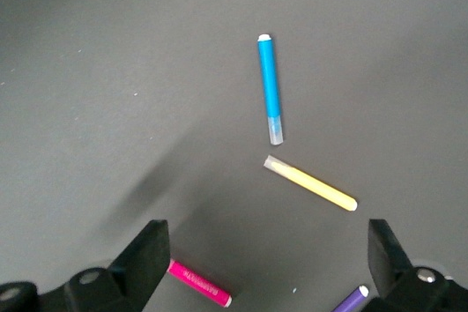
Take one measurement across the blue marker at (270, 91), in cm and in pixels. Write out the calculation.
Actual size ≈ 13.4 cm
Endpoints: (263, 34), (277, 143)
Size in pixels = √((277 − 263)² + (143 − 34)²) = 110 px
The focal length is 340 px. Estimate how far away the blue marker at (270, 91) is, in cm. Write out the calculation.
Depth = focal length × actual size ÷ size in pixels = 340 × 13.4 ÷ 110 = 41.4 cm
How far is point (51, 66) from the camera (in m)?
0.41
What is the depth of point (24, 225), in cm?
45.5
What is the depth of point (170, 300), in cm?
47.8
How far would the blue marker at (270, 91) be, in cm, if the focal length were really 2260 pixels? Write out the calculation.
Depth = focal length × actual size ÷ size in pixels = 2260 × 13.4 ÷ 110 = 275.3 cm
